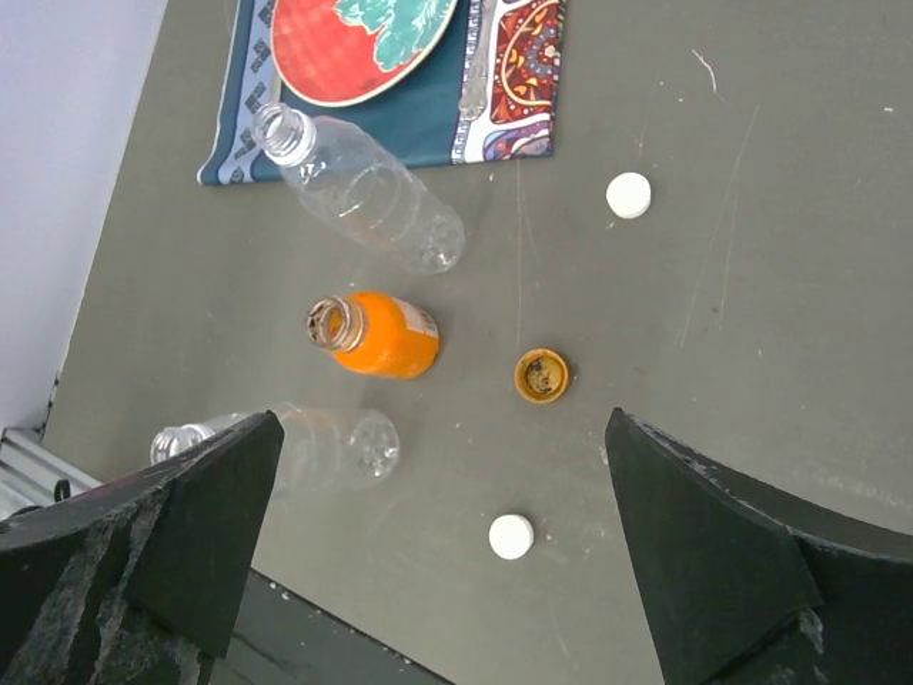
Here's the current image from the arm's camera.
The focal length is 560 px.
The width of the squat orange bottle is 59 mm.
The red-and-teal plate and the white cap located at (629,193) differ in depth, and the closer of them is the white cap.
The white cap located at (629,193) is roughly 32 mm across.
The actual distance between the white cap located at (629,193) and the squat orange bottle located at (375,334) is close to 214 mm.
